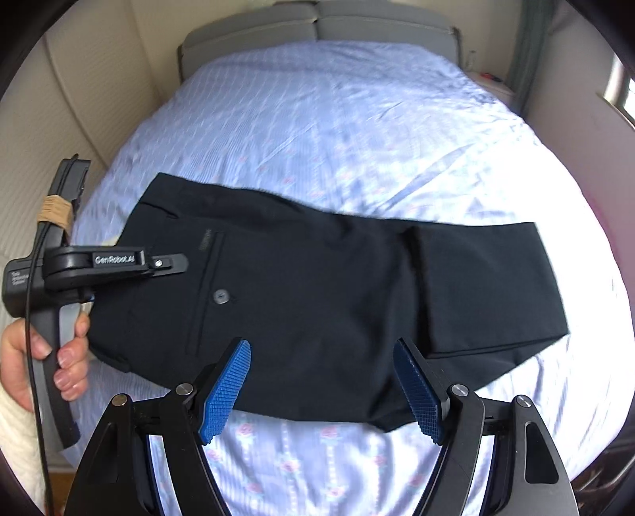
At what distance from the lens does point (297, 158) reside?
443mm

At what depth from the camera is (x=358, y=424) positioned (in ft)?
0.783

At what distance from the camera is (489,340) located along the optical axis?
256 mm

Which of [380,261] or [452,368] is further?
[380,261]

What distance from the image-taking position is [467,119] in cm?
54.4

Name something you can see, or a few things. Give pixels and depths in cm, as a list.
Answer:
- striped bed [357,118]: 51.3 cm

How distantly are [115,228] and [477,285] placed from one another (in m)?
0.723

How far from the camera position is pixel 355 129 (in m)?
0.488

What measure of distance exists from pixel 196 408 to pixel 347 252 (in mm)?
274

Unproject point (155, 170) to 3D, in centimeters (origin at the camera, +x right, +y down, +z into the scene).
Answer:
(-43.6, -26.2, 49.7)

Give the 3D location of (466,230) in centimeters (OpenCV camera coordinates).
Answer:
(23.3, -6.3, 33.6)

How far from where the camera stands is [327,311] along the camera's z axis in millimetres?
287

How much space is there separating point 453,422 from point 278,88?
3.016 feet

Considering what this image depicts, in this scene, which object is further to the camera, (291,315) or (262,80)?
(262,80)

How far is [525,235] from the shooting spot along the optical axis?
0.330 m

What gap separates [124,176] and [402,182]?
77.0 cm

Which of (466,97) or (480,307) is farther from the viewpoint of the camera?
(466,97)

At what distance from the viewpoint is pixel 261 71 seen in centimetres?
78.9
